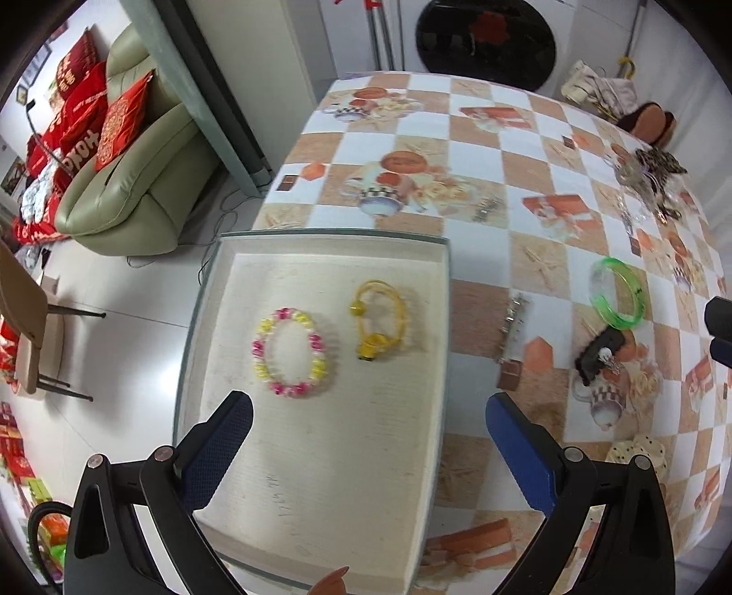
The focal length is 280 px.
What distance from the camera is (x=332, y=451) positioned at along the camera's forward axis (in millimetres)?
199

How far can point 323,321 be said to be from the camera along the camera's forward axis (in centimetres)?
23.3

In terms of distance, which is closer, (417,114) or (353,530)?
(353,530)

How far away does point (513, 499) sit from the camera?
172 mm

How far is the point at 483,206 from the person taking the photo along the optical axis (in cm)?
25.8

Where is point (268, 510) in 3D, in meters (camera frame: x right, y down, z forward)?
(-0.085, 0.167, 0.184)

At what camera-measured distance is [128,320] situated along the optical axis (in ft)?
3.111

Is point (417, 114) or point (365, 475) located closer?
point (365, 475)

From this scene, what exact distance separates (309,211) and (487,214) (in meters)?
0.182

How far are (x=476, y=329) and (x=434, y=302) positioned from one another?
4.1 centimetres

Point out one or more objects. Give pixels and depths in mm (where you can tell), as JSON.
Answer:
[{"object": "earring", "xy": [600, 355], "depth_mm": 188}, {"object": "green bangle", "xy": [618, 293]}, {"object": "checkered tablecloth", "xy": [481, 137], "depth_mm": 289}, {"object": "chair", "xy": [28, 330]}, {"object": "pink-and-yellow bead bracelet", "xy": [293, 353]}, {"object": "spotted cream scrunchie", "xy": [638, 451]}]

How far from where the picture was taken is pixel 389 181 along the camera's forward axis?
27.9 cm

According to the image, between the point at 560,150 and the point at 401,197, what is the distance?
9.94 inches

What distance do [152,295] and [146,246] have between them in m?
0.276

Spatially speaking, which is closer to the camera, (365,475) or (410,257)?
(365,475)

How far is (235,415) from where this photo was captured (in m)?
0.091

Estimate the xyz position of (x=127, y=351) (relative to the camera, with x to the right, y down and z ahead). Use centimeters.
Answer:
(-107.5, 17.1, 90.2)

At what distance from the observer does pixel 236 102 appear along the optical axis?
2.199ft
